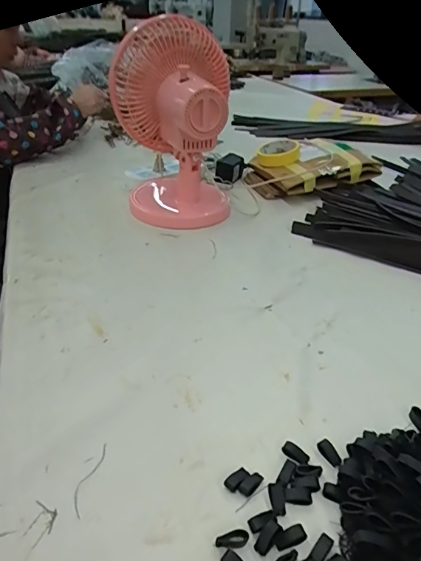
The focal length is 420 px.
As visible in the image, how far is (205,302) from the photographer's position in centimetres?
55.7

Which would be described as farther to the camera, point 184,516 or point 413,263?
point 413,263

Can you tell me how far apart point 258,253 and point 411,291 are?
0.764 ft

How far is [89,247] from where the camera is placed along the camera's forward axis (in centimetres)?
64.2

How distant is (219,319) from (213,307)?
0.025m

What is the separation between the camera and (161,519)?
1.029 ft

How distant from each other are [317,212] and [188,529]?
599 millimetres

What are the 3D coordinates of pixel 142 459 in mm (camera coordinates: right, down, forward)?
(-58, 153, 357)

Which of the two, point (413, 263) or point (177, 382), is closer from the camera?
point (177, 382)

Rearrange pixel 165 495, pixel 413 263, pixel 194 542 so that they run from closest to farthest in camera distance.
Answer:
pixel 194 542 → pixel 165 495 → pixel 413 263

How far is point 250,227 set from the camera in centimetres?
77.2

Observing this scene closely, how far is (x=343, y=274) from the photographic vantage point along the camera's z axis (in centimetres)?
64.8

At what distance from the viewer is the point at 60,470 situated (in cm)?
34.2

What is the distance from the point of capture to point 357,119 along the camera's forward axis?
161.0cm

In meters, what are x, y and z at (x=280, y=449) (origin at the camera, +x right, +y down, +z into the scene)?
(0.062, 0.149, 0.370)

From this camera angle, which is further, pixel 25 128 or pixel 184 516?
pixel 25 128

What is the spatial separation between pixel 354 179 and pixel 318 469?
68.4 cm

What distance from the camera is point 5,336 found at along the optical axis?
0.489m

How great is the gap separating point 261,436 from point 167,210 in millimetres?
515

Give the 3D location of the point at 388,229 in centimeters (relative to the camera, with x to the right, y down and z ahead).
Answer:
(28.5, -8.2, 66.8)

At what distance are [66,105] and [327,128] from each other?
2.629ft

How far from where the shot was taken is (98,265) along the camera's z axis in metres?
0.613

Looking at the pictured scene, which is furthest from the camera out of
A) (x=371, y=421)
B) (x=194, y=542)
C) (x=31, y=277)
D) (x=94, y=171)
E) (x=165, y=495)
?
(x=94, y=171)
